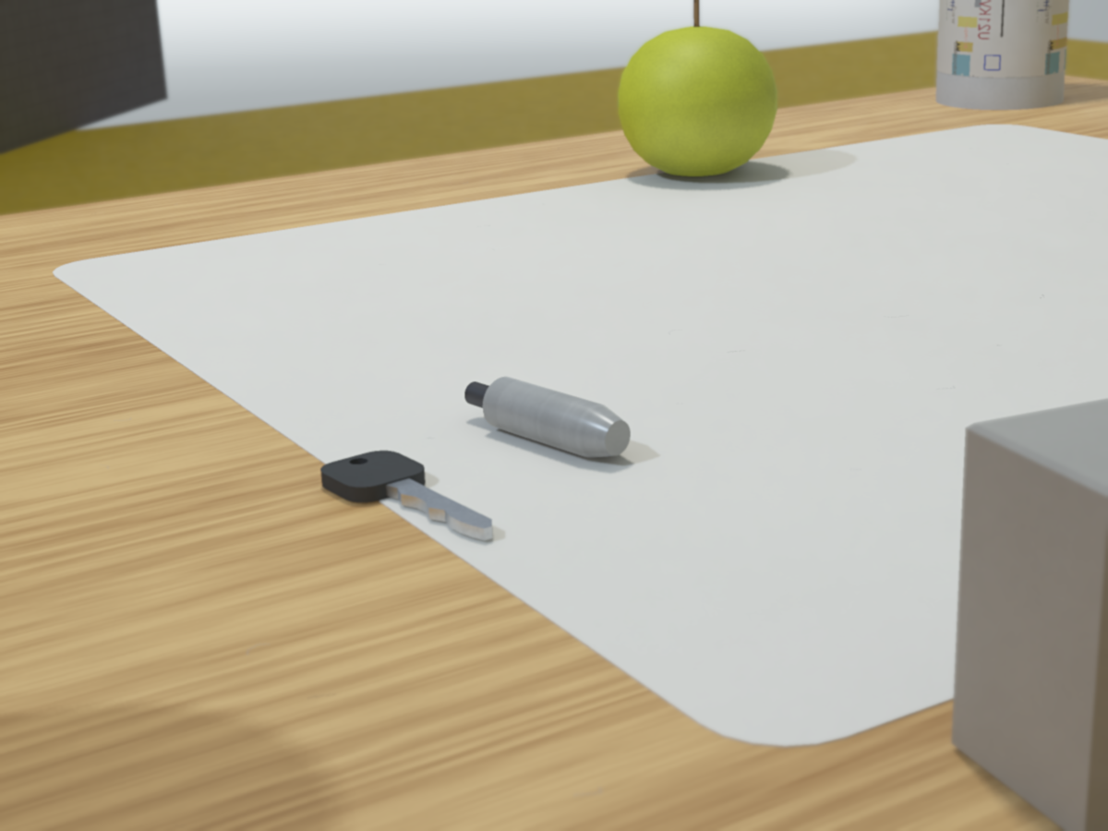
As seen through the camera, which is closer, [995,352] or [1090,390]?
[1090,390]

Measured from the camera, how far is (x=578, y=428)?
0.37 metres

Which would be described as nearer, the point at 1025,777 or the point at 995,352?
the point at 1025,777

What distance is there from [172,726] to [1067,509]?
0.14 m

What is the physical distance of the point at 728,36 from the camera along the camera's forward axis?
646mm

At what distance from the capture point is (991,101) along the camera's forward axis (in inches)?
31.41

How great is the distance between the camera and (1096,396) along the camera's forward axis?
1.313 ft

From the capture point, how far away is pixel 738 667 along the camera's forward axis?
0.910 feet

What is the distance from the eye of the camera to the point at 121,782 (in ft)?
0.82

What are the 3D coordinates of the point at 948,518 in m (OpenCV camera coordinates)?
(0.076, 0.020, 0.333)

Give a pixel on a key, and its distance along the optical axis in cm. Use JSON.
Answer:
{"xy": [402, 485], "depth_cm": 35.2}

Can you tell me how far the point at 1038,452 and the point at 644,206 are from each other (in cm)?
40.5

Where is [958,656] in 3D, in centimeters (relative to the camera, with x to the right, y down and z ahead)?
(5.8, 3.4, 24.6)

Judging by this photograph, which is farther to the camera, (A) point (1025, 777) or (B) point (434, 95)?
(B) point (434, 95)

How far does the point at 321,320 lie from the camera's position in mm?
486

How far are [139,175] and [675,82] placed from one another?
3.68 m

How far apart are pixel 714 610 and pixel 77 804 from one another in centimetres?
11.1

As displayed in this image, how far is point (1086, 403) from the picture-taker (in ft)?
0.79
